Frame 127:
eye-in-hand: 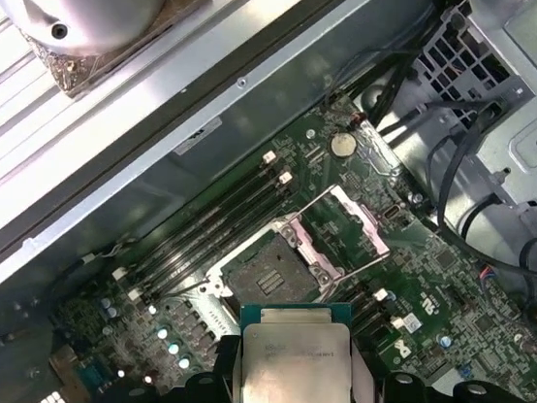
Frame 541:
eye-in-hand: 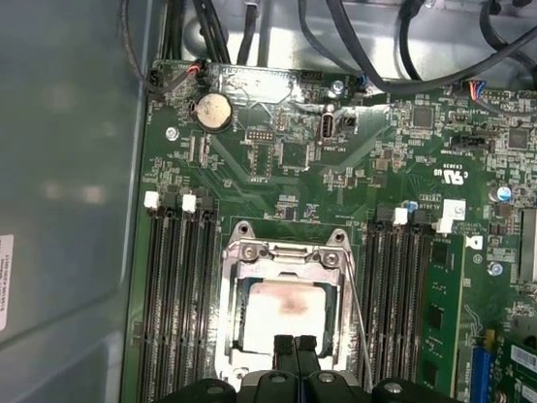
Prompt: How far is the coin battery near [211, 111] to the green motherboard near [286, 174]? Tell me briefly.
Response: approx 5.6 centimeters

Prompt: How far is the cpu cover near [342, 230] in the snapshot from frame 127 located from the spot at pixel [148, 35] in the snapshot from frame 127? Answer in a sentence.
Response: It comes to 23.9 centimeters.

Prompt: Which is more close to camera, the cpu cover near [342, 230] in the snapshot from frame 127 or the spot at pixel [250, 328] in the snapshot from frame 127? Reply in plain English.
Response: The spot at pixel [250, 328] in the snapshot from frame 127, it seems.

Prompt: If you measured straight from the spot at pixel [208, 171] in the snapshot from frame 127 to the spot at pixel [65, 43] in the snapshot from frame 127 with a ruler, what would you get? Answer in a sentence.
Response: It comes to 17.4 centimeters.

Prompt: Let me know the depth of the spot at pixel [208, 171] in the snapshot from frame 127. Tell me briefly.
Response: Close to 28.2 centimeters.

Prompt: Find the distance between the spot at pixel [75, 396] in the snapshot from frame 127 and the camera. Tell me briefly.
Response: 28.0 centimeters or so.

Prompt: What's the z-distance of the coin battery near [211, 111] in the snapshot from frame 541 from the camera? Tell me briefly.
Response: Estimated at 22.0 centimeters.

